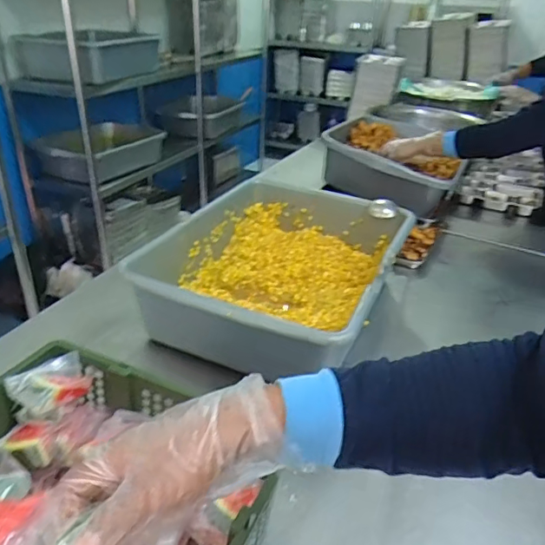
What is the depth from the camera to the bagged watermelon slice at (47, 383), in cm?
64.5
